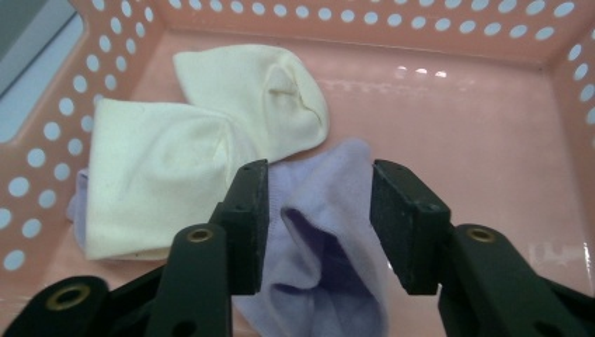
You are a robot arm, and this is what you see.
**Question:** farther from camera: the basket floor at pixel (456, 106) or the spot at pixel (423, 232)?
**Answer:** Probably the basket floor at pixel (456, 106).

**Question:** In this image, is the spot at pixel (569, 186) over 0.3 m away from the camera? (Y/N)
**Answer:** N

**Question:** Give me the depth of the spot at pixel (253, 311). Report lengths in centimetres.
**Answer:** Close to 12.4 cm.

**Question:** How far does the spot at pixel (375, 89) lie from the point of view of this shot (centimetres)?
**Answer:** Somewhere near 19.7 cm.

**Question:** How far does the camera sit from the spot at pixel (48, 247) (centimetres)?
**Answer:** About 15.3 cm.

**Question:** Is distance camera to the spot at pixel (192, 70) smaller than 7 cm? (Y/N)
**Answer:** N

